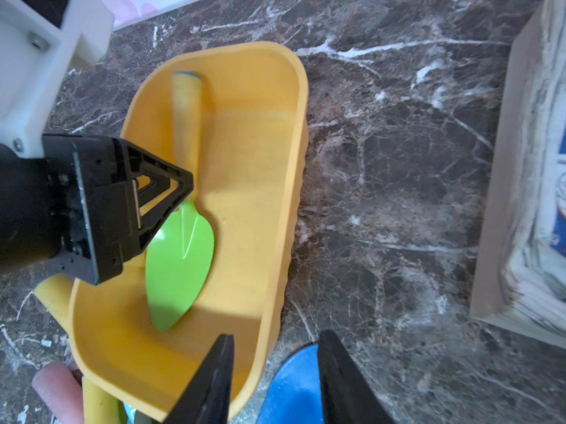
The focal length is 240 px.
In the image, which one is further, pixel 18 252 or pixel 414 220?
pixel 414 220

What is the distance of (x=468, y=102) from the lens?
193mm

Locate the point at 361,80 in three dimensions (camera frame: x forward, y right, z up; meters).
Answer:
(0.224, 0.071, 0.113)

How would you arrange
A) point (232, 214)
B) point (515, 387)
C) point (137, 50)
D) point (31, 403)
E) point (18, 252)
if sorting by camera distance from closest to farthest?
1. point (18, 252)
2. point (515, 387)
3. point (232, 214)
4. point (31, 403)
5. point (137, 50)

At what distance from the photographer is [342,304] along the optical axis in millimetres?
184

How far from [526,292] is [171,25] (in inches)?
17.67

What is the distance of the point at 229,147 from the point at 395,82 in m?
0.162

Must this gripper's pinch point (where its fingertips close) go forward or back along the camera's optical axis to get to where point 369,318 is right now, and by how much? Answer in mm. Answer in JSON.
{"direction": "forward", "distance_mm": 82}

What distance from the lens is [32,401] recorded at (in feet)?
0.804

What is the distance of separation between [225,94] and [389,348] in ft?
0.801

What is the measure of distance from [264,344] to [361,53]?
24.6cm

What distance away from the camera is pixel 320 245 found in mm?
199

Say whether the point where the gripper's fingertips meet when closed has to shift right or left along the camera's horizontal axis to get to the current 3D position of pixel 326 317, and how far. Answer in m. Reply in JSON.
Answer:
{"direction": "right", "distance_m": 0.038}

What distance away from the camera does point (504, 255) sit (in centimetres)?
14.0

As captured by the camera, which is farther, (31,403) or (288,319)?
(31,403)

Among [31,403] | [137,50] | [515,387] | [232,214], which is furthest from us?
[137,50]

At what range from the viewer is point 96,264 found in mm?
108

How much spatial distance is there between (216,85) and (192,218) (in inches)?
4.73

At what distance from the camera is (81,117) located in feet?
1.120

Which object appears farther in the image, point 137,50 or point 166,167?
point 137,50

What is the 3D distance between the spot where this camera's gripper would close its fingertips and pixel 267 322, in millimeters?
37

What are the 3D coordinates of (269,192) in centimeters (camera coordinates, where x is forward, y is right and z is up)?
(21.8, -1.3, 1.6)

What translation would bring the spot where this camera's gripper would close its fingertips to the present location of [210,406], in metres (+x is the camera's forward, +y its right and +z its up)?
(-0.025, -0.017, -0.003)

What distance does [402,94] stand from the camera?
0.210 metres

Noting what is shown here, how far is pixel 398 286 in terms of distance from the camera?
0.580ft

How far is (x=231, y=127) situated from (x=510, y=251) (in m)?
0.233

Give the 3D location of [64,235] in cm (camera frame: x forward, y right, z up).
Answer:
(11.2, -10.8, -1.1)
